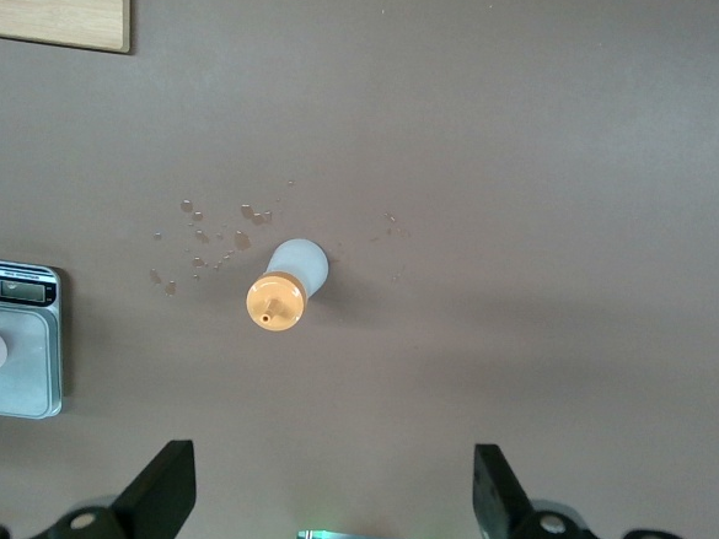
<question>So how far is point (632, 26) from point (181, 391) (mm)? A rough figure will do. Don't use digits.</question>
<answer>Seven hundred five millimetres.</answer>
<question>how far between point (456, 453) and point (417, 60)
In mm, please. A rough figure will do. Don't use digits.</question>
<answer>Five hundred eight millimetres.</answer>
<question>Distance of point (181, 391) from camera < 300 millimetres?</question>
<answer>Nope.</answer>
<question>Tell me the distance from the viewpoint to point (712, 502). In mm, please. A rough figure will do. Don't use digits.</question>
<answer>Six hundred fifty-eight millimetres.</answer>
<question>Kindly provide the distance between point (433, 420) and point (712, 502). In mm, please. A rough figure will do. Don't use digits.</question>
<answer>Four hundred twenty-six millimetres.</answer>
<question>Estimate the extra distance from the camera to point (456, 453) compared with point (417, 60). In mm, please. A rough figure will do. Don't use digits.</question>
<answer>One hundred nine millimetres.</answer>
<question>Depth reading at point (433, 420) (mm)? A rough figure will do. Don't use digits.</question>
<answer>Six hundred thirty-eight millimetres.</answer>
